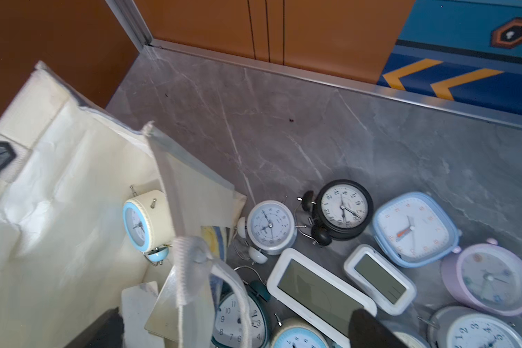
**How far does the black clock at column 344, row 208 sit to either side of the jaws (inches)?**
right by 6.6

**From the tips of the fingers, how far forward along the approach axis is the black clock at column 344, row 208 (inches)? Digits only.**
10.0

